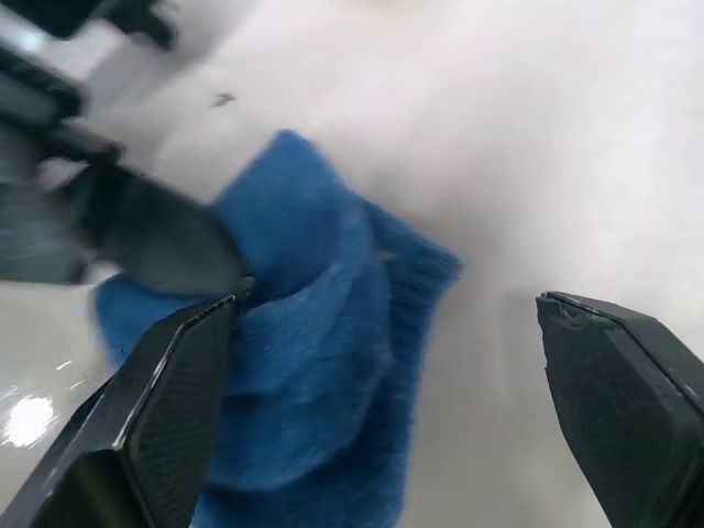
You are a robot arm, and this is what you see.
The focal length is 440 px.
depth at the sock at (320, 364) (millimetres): 95
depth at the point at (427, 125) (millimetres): 150
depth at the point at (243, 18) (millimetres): 186
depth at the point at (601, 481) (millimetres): 73
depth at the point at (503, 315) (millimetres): 116
